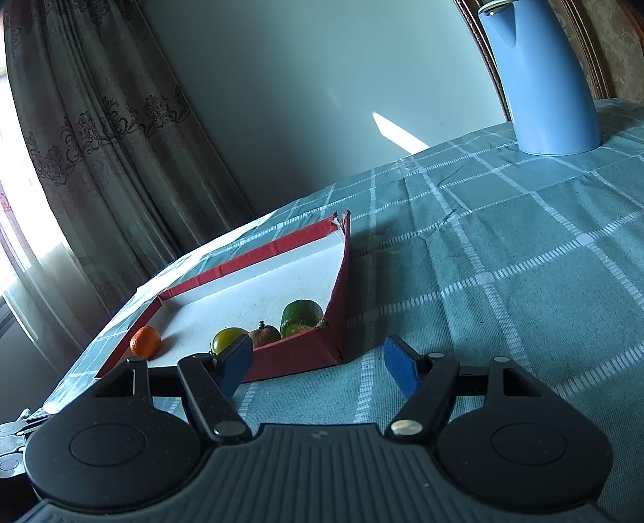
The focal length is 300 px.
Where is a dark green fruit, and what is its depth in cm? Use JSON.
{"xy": [302, 316], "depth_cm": 21.1}
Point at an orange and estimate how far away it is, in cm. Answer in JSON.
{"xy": [145, 342], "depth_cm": 31.9}
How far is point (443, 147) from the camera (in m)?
0.526
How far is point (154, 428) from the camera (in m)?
0.051
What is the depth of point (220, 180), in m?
1.368
